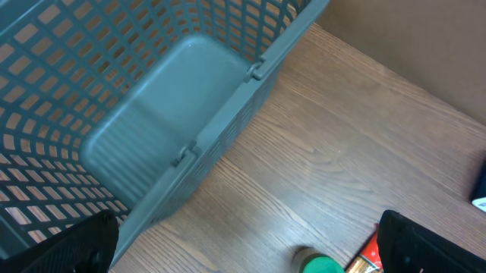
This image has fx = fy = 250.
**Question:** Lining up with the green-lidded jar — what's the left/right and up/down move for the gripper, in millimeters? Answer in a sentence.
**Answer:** Jog 98 mm to the right and 245 mm down.

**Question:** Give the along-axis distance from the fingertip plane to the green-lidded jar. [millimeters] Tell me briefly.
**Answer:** 169 mm from the fingertips.

